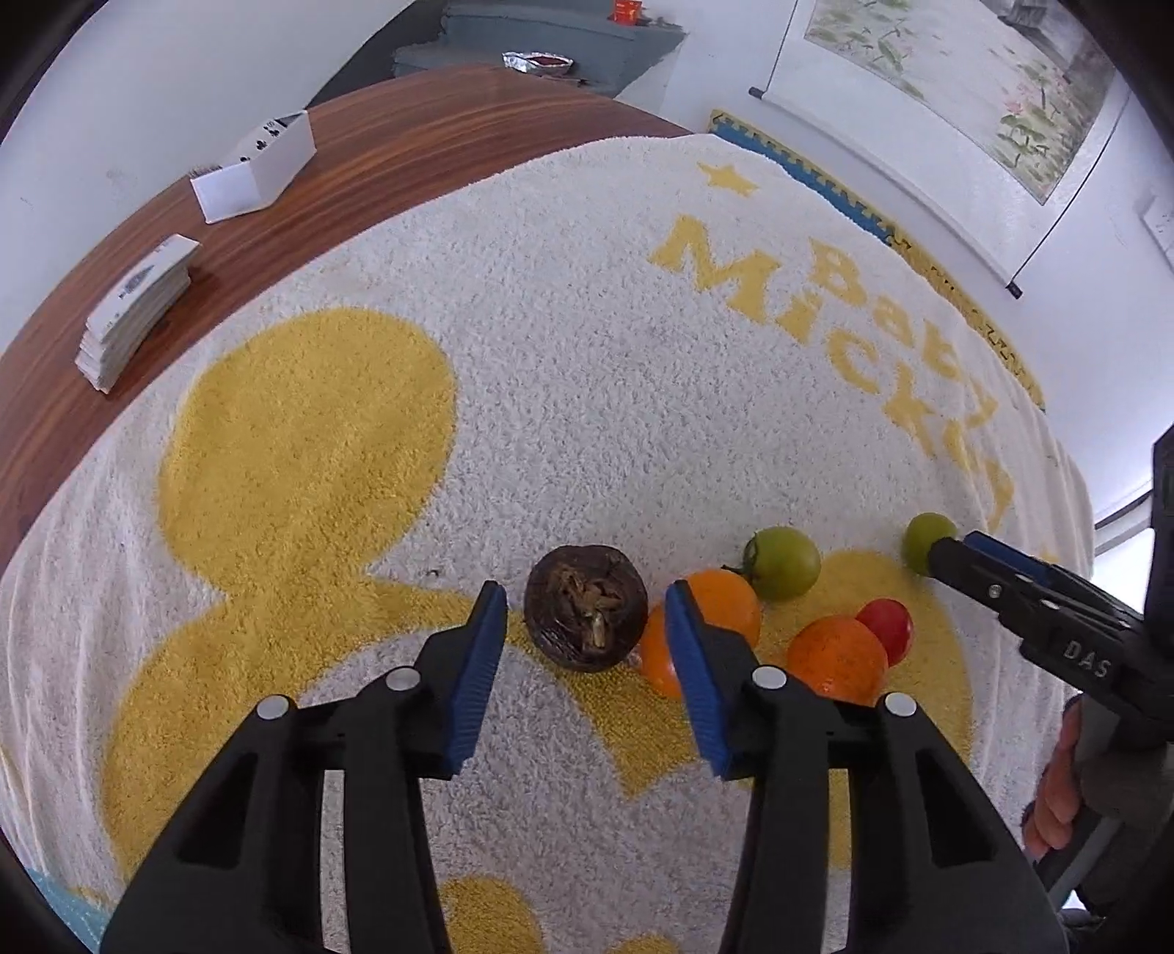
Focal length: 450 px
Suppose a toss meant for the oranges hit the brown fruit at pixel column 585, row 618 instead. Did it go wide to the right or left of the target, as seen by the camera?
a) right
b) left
b)
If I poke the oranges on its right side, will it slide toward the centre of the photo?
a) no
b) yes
b)
